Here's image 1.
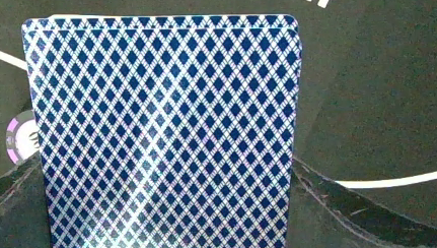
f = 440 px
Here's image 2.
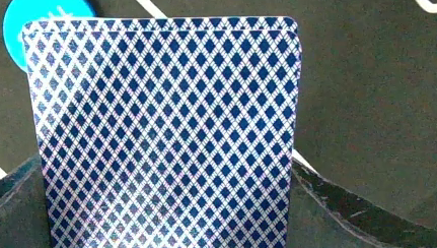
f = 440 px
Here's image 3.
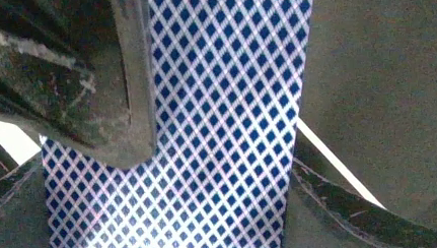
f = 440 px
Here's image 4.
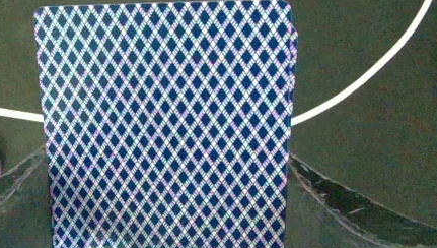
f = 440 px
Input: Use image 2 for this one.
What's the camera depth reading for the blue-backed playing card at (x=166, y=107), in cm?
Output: 10.4 centimeters
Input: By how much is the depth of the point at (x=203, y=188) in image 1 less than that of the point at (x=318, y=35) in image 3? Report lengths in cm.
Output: 12.7 centimeters
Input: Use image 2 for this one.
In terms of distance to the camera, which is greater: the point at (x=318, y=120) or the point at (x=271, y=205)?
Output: the point at (x=318, y=120)
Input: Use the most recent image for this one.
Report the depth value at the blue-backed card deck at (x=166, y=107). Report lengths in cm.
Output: 10.8 centimeters
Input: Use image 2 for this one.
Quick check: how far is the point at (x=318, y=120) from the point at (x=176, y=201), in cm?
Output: 14.2 centimeters
